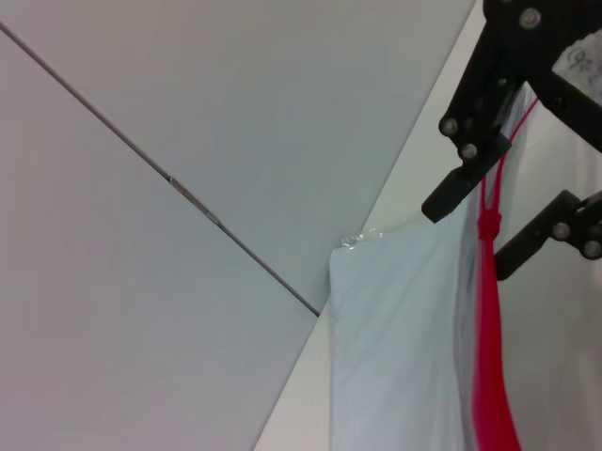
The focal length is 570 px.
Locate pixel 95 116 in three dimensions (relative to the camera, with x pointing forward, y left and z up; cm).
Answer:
(33.9, 11.7, 6.6)

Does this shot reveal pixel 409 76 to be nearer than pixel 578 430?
No

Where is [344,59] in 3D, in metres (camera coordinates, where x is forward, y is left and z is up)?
(0.477, -0.041, 0.140)

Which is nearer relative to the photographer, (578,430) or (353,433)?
(578,430)

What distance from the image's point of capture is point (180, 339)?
375 mm

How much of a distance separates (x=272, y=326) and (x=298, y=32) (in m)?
0.225

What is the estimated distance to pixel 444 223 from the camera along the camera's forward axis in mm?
434

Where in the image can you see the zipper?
[491,377]

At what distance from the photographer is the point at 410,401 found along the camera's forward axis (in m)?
0.352

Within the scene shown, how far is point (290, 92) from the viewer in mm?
436

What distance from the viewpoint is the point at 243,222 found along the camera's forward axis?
0.408m

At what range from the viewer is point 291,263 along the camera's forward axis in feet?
1.439

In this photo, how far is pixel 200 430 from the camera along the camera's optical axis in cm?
38.4

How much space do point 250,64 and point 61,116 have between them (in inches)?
5.60

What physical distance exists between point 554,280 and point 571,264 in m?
0.014

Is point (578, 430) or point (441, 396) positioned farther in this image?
point (441, 396)

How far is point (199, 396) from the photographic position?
38.4 cm

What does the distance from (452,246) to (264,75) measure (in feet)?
0.605
